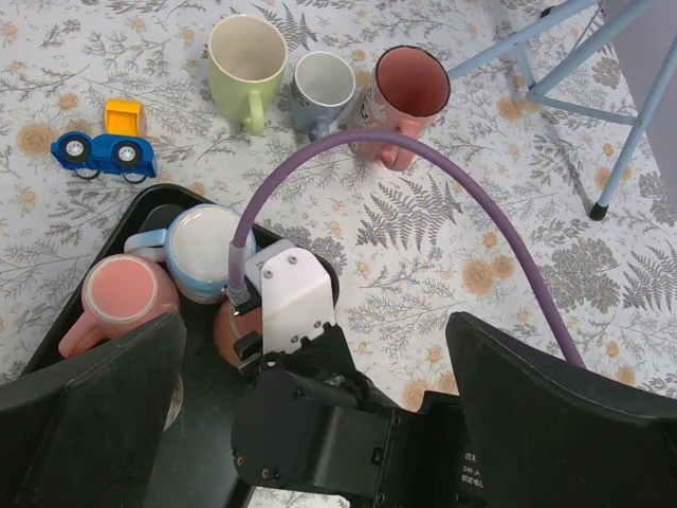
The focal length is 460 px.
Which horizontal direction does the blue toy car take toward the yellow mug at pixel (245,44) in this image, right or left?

Right

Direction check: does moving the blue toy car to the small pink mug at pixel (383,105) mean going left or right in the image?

Right

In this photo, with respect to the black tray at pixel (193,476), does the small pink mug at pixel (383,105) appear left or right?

Right

